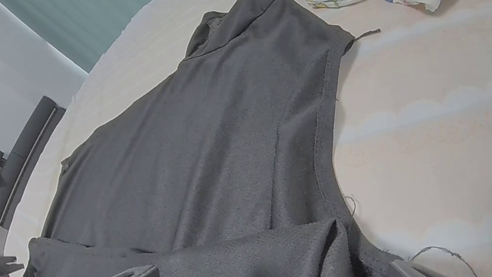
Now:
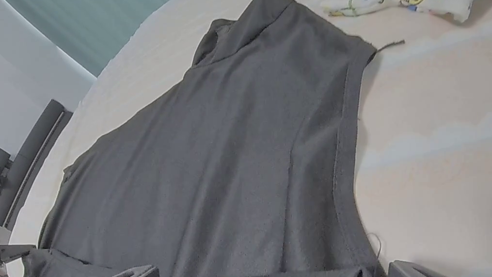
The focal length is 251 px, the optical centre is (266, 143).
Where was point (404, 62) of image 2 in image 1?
[379, 49]
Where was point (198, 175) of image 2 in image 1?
[194, 156]
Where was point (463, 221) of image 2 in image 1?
[427, 183]
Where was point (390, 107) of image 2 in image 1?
[365, 89]
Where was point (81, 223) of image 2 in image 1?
[82, 211]
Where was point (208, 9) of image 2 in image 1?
[199, 2]
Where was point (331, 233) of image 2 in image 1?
[312, 197]
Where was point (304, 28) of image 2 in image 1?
[290, 19]
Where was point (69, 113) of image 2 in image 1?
[61, 109]
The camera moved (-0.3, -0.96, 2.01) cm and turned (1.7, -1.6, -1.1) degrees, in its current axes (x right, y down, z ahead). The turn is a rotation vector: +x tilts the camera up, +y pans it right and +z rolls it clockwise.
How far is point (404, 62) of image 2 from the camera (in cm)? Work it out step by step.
Match in image 1: (379, 49)
Lens distortion: too large to triangulate
Depth by eye ~ 16.2 cm
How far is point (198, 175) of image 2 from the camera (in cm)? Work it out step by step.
Match in image 1: (194, 156)
Lens distortion: small
With the camera's turn undone = (194, 156) rotated by (-1.7, 1.6, 1.1) degrees = (201, 162)
Parallax in y = 162 - 175 = -13 px
Pixels from centre = 162 - 143 = 19 px
Depth = (focal length * move down - pixels from centre * move ahead) / parallax = (251 * (-0.96) - 19 * 2.01) / (-13) = (-240.96 - 38.19) / (-13) = -279.15 / (-13) = 21.5 cm
